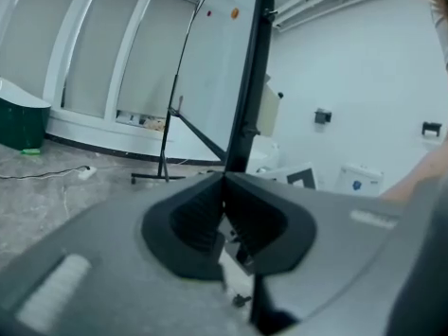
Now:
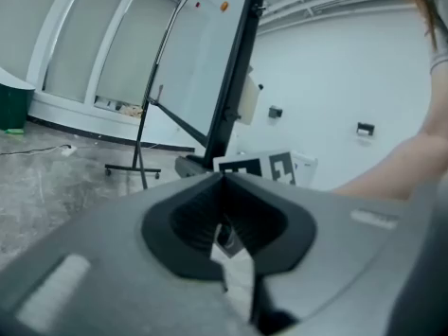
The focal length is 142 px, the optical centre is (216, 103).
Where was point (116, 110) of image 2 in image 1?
[140, 124]
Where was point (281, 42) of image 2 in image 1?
[318, 33]
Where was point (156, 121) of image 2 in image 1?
[184, 134]
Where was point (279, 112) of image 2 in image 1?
[328, 115]
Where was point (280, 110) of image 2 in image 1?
[329, 113]
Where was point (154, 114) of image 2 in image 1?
[179, 127]
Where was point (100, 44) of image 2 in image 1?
[117, 55]
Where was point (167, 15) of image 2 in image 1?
[186, 18]
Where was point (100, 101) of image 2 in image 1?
[123, 116]
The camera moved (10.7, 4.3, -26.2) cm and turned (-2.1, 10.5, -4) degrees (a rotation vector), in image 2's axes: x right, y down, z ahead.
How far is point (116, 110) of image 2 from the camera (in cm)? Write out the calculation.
In image 1: (140, 124)
Lens distortion: too large to triangulate
Depth ≈ 179.7 cm
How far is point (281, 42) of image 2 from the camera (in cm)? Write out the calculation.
In image 1: (318, 33)
Lens distortion: too large to triangulate
Depth ≈ 201.1 cm
